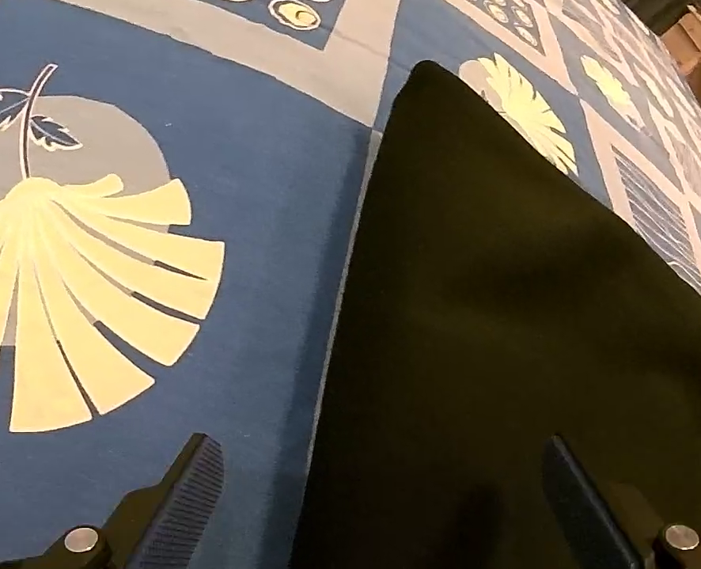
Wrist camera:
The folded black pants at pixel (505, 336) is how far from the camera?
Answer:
Maybe 6.3 inches.
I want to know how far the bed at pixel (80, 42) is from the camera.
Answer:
Roughly 7.3 inches from the viewpoint.
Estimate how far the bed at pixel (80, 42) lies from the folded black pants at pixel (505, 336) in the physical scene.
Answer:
Roughly 9.0 inches in a straight line.
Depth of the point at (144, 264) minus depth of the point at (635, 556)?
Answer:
Just about 3.8 inches.
